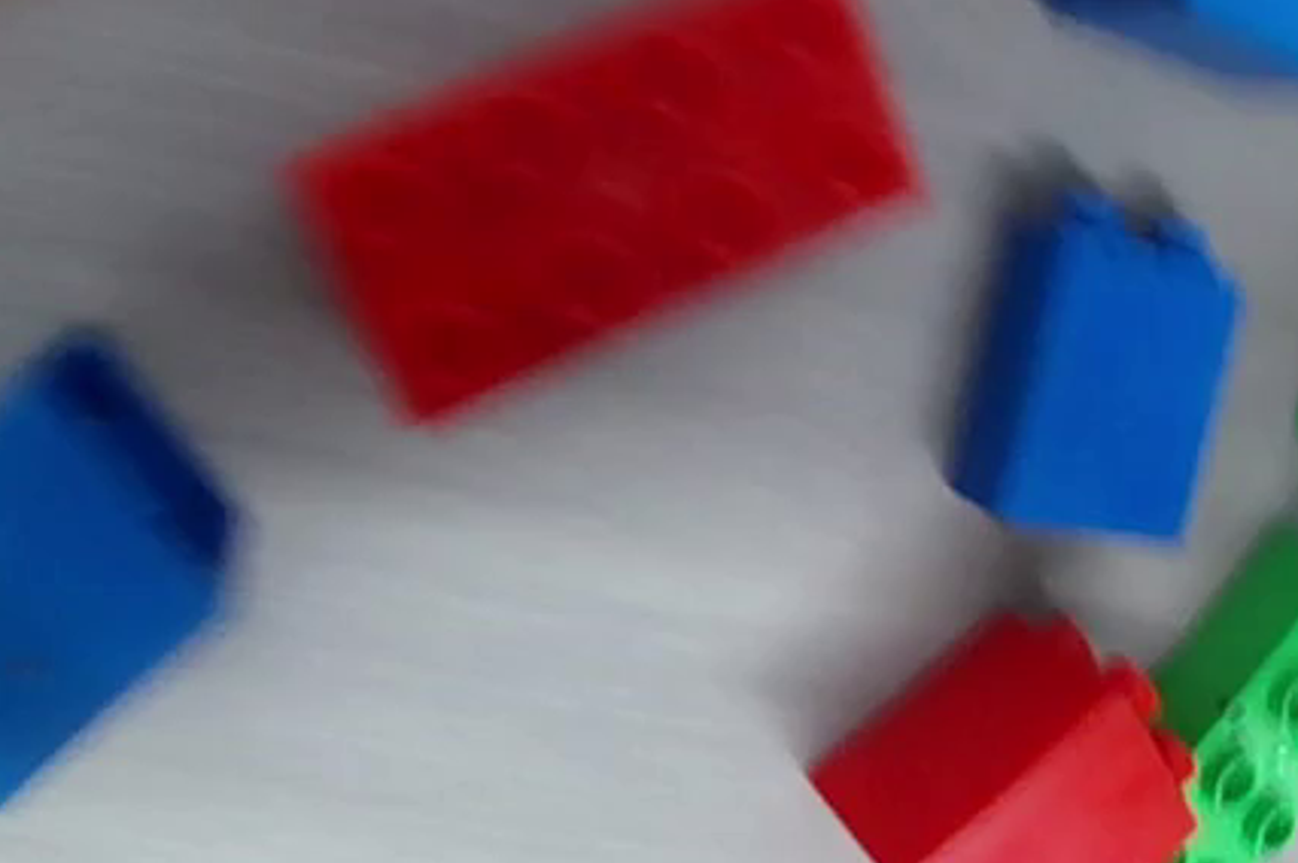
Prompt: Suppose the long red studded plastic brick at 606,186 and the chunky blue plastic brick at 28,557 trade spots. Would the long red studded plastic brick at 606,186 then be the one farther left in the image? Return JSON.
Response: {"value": "yes"}

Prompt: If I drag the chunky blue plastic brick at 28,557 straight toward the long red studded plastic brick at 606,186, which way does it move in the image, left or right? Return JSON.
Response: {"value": "right"}

